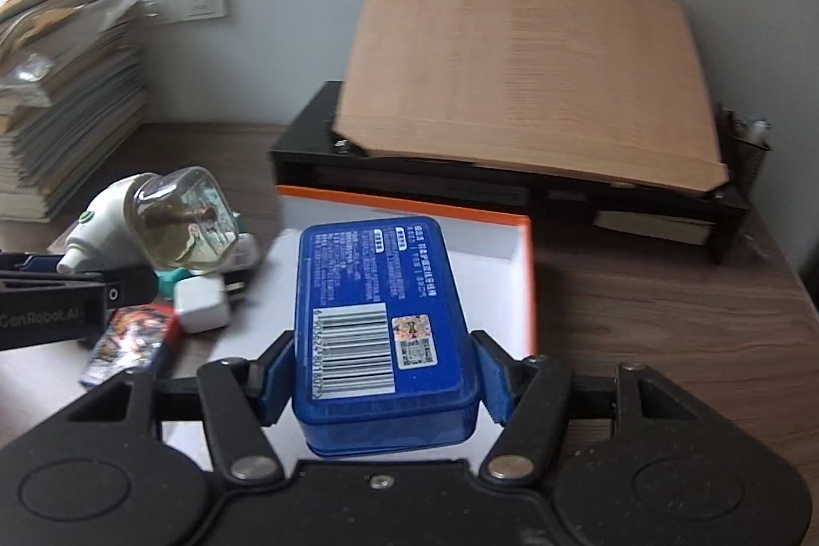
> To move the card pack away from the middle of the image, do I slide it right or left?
left
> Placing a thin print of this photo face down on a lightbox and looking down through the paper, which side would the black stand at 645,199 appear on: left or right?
left
